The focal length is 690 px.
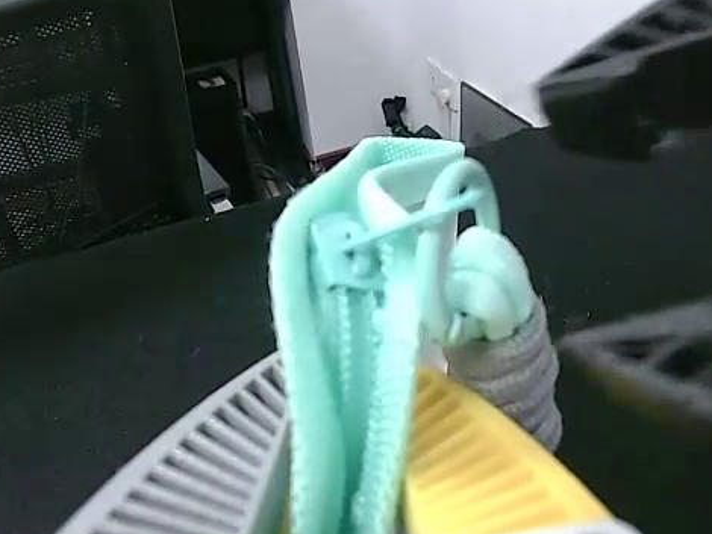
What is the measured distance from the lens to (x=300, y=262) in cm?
10.6

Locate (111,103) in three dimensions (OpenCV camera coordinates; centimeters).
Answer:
(-22.1, -14.8, 62.6)

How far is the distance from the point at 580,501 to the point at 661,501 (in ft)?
0.878

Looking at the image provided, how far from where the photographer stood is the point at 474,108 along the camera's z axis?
165.1cm

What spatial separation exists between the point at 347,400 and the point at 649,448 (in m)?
0.283

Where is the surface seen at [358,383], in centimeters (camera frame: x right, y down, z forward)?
(0.0, 1.7, 10.0)

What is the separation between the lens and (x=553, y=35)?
1.273m

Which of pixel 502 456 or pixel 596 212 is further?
pixel 596 212

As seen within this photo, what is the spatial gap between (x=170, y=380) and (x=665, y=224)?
0.337 metres

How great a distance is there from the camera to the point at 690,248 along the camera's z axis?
44.5 centimetres

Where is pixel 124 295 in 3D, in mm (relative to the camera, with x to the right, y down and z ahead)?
(-154, 19, 467)

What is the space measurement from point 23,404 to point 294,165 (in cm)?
176.2

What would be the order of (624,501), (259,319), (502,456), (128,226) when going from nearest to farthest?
(502,456) < (624,501) < (259,319) < (128,226)

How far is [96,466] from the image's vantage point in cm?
36.2

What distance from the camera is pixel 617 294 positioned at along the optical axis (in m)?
0.418

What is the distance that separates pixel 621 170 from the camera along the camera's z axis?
0.523m

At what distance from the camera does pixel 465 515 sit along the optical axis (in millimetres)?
84

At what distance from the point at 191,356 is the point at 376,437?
13.22 inches

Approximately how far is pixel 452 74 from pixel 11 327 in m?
1.448

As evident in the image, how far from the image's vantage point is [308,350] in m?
0.099

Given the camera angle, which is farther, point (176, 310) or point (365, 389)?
point (176, 310)

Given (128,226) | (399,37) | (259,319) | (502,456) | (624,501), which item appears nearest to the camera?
(502,456)
